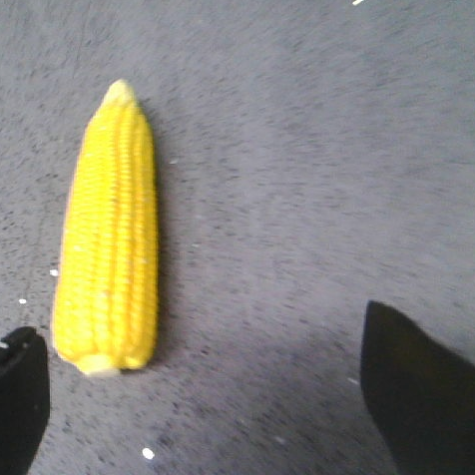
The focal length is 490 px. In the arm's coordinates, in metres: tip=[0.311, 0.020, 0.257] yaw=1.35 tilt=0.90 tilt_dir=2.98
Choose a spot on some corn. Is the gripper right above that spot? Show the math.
Corn: at (105, 310)
Where the gripper would land: (234, 441)
Error right in the picture ~ -0.054 m
Error up in the picture ~ 0.048 m
Picture right, in the arm's axes = (cos(yaw), sin(yaw)) = (cos(1.35), sin(1.35)) = (0.219, 0.976)
Picture up, in the arm's axes = (-sin(yaw), cos(yaw)) = (-0.976, 0.219)
Move = error right * picture right + error up * picture up = -0.054 * (0.219, 0.976) + 0.048 * (-0.976, 0.219) = (-0.059, -0.042) m
New position = tip + move = (0.311, 0.020) + (-0.059, -0.042) = (0.252, -0.022) m
Distance to move = sqrt((-0.059)**2 + (-0.042)**2) = 0.072 m
Lined up (within 0.02 m)? 0.072 >= 0.02, so no
